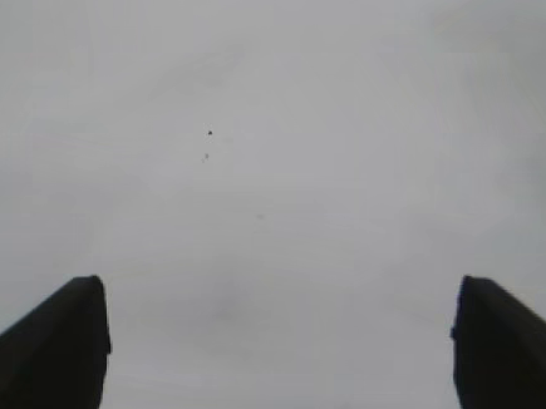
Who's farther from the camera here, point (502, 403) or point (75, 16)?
point (75, 16)
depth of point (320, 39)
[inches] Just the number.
18.5
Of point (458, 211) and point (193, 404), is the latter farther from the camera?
No.
